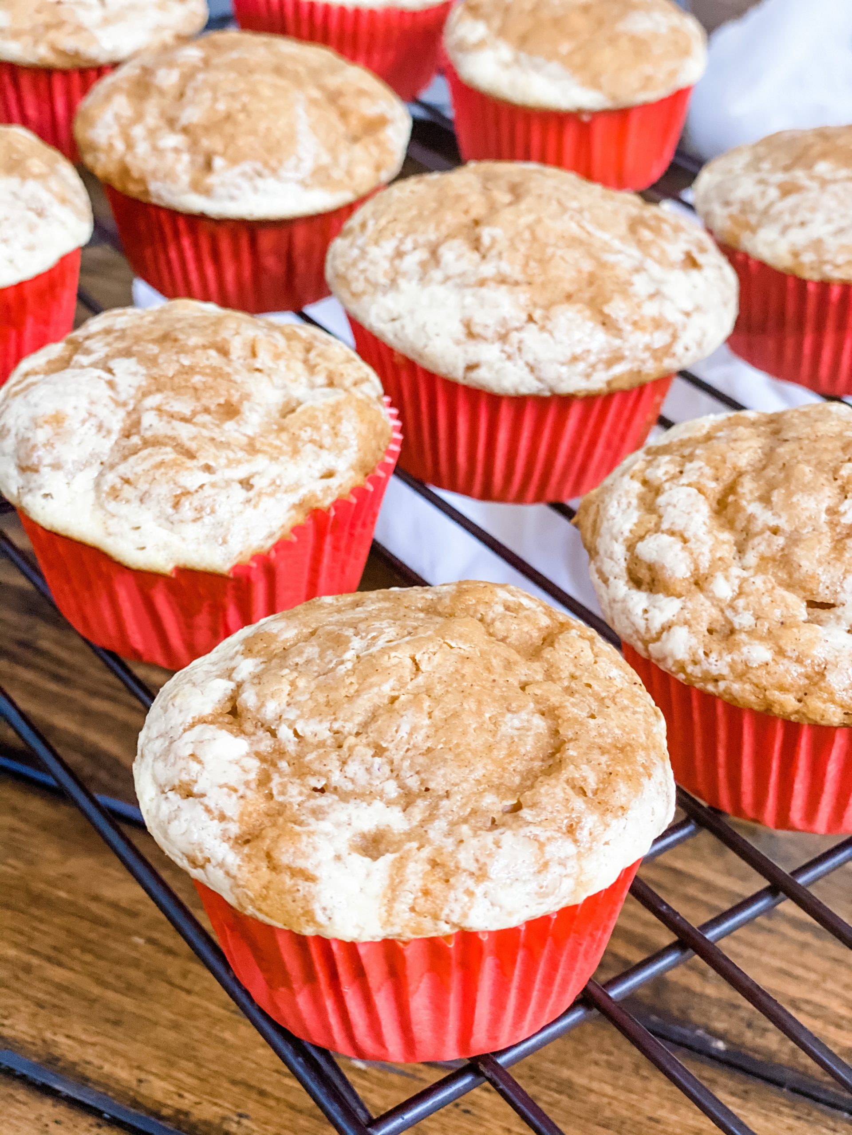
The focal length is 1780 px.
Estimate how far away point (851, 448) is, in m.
0.30
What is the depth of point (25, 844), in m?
0.30
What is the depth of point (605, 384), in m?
0.33
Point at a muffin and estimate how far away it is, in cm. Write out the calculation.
Location: (407, 813)
Opposite edges: (139, 799), (670, 817)
Apparent size = √((670 − 139)² + (817 − 799)²) = 531 px
Real size ≈ 7.6 cm
Depth = focal length × real size ÷ apparent size = 1780 × 7.6 ÷ 531 = 25.5 cm
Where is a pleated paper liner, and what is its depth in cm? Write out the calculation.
Location: (420, 980)
Opposite edges: (246, 986), (594, 969)
Apparent size = √((594 − 246)² + (986 − 969)²) = 348 px
Real size ≈ 5.0 cm
Depth = focal length × real size ÷ apparent size = 1780 × 5.0 ÷ 348 = 25.6 cm
